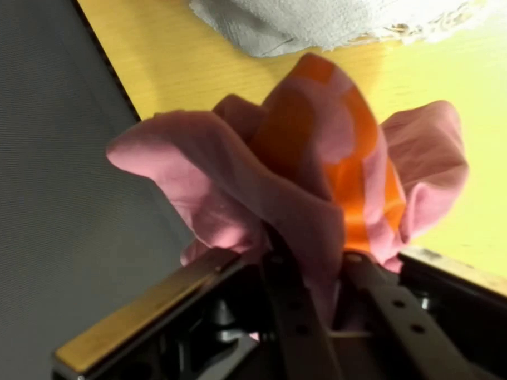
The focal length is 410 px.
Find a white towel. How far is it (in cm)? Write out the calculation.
Location: (272, 26)
Edges: (213, 28), (458, 28)
Size in pixels = 458 - 213 = 245 px
True size ≈ 21.8 cm
Distance = focal length * true size / size in pixels = 410 * 21.8 / 245 = 36.5 cm
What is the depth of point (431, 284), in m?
0.116
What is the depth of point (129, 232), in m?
0.537
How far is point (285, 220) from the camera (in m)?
0.131
